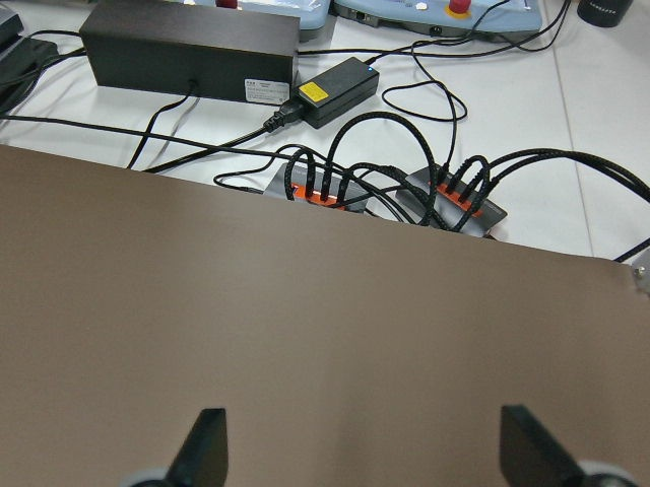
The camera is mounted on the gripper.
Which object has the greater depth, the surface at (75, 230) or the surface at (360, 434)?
The surface at (75, 230).
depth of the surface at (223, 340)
~300mm.
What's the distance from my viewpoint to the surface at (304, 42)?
~616mm.
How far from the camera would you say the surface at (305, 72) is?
~577mm.
